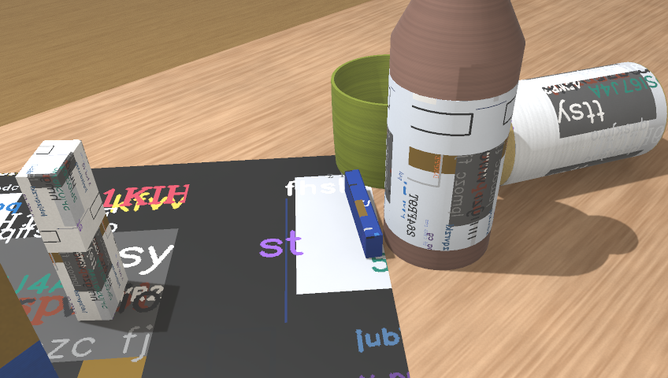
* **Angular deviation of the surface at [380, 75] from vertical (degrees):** 0°
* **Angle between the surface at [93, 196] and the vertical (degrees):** 0°
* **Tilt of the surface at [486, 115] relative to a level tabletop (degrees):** 90°
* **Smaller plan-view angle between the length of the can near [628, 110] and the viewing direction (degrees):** 73°
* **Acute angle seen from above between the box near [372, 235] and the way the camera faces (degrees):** 9°
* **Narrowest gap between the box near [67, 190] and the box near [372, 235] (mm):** 134 millimeters
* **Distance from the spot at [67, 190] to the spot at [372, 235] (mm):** 157 millimeters
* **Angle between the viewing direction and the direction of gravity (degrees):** 54°
